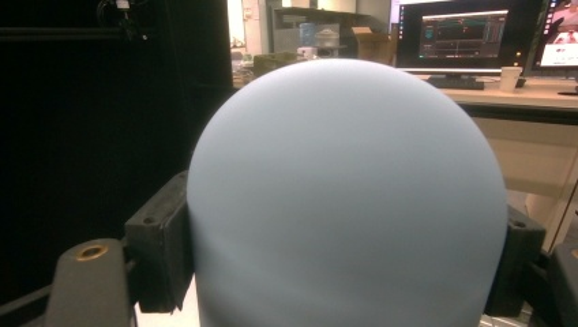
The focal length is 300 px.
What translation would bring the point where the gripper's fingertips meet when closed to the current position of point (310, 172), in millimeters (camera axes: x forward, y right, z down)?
(-50, -4, -7)

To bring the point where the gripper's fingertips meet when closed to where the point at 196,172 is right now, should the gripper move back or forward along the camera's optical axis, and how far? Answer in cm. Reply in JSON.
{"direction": "back", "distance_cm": 3.7}

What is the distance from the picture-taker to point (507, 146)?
4.159ft

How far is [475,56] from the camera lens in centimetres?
148.1

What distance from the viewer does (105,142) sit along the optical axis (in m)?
1.216

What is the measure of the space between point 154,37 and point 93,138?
1.623ft

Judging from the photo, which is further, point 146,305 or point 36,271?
point 36,271

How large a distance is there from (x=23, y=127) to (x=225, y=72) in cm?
75.6

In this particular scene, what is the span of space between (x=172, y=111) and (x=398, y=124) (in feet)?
4.841

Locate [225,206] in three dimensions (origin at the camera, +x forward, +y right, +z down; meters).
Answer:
(0.069, -0.014, 0.010)

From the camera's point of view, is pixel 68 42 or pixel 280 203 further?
pixel 68 42

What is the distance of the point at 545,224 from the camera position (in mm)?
1368

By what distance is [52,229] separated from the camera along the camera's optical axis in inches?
44.48

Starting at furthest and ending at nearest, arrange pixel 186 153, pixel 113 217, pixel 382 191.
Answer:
pixel 186 153 → pixel 113 217 → pixel 382 191

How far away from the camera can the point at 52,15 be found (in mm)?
1028

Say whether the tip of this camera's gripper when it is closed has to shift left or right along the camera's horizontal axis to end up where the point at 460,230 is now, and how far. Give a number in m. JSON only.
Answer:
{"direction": "right", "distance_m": 0.028}

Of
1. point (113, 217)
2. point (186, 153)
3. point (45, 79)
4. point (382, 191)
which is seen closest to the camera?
point (382, 191)

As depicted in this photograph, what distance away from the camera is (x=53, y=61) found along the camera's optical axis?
1.042m

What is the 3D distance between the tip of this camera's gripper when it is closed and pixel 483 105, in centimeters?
94.5

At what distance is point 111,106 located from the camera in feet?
3.967

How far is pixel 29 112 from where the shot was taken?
1.014 metres

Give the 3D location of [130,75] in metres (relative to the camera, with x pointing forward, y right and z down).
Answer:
(1.243, -0.667, -0.376)

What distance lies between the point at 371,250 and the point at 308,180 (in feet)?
0.064

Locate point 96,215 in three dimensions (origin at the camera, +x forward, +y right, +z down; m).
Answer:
(1.243, -0.812, 0.218)

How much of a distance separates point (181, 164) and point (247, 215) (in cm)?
156.0

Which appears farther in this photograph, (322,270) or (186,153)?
(186,153)
